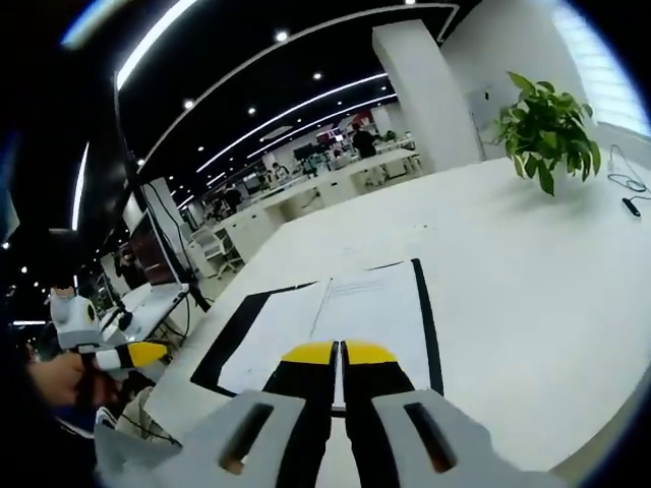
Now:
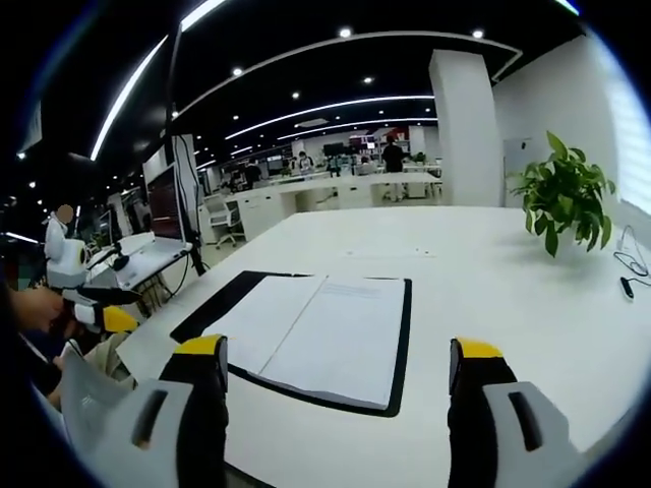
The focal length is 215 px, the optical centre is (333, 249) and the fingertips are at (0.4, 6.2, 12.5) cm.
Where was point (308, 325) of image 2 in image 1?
[326, 335]
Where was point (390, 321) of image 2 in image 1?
[409, 306]
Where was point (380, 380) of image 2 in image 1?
[417, 372]
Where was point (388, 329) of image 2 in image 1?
[409, 314]
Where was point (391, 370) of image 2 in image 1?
[424, 358]
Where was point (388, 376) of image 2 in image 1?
[423, 366]
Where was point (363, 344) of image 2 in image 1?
[388, 339]
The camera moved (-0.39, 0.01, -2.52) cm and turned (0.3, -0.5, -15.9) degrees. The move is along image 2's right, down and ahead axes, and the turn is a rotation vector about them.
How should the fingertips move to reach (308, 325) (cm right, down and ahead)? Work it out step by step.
In image 1: (326, 335)
Lens distortion: small
Without the rotation = (326, 335) rotated by (-0.3, 0.5, 15.9) degrees = (304, 331)
Parallax in y = 331 - 325 = 6 px, too small to triangulate
Estimated depth: about 36.2 cm
Right of the camera: about -4.5 cm
Down from the camera: about 13.5 cm
From the fingertips = (right, down, depth) - fingertips = (-4.5, 13.5, 36.2) - (0.4, 6.2, 12.5) = (-4.9, 7.3, 23.7) cm
If I closed now, would that point be between the fingertips? no
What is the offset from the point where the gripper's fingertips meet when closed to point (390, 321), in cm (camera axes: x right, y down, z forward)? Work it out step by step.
In image 1: (409, 306)
Lens distortion: small
Without the rotation = (409, 306) rotated by (-0.3, 0.5, 15.9) degrees = (392, 326)
Parallax in y = 326 - 321 = 5 px, too small to triangulate
Estimated depth: about 34.0 cm
Right of the camera: about 9.5 cm
Down from the camera: about 12.2 cm
From the fingertips = (right, down, depth) - fingertips = (9.5, 12.2, 34.0) - (0.4, 6.2, 12.5) = (9.1, 6.0, 21.5) cm
If I closed now, would that point be between the fingertips? no
